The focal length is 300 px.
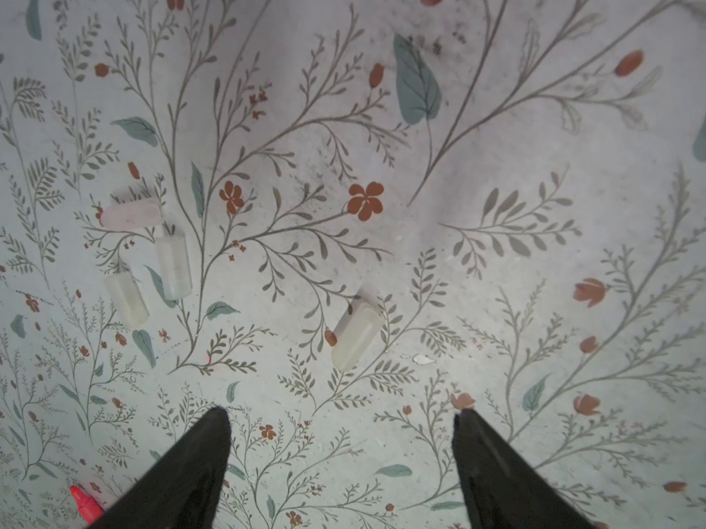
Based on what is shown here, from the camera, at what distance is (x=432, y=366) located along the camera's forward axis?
0.16m

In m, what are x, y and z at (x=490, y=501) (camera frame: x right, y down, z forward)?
(0.035, 0.057, 0.079)

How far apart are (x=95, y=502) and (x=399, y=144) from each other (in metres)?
0.52

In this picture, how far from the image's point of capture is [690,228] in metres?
0.11

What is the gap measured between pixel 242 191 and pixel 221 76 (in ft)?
0.17

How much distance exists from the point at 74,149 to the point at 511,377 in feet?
0.94

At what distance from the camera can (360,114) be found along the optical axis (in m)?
0.13

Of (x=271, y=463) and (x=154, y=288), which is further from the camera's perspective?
(x=271, y=463)

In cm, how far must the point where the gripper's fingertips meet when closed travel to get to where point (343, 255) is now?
8.0

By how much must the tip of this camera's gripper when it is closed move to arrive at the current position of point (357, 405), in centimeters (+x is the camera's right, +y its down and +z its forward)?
(0.7, 3.5, 9.4)

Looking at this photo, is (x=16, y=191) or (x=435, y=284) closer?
(x=435, y=284)

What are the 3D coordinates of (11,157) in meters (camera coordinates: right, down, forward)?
(-0.240, -0.070, 0.197)

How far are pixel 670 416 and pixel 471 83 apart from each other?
16.5cm

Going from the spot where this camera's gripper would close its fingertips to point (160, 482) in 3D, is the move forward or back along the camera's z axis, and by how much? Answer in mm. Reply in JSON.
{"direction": "back", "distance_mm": 32}

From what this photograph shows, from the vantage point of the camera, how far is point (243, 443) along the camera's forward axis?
0.773 feet

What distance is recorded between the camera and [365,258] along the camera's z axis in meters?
0.15

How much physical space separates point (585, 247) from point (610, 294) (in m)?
0.02

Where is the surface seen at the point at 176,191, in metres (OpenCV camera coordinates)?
(-0.104, -0.041, 0.170)

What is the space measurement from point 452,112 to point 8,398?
526 mm

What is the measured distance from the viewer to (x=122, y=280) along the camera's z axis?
0.657 feet

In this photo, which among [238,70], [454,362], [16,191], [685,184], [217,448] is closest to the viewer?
[217,448]

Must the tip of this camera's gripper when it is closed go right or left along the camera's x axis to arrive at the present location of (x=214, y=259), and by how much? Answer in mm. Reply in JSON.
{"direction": "left", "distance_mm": 82}

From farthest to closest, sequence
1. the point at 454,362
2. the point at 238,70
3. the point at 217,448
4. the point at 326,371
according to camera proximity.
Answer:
1. the point at 326,371
2. the point at 454,362
3. the point at 238,70
4. the point at 217,448

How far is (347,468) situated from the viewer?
212mm

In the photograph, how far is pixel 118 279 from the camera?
7.87 inches

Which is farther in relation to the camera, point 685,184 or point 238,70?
point 238,70

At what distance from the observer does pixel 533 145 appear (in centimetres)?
11.7
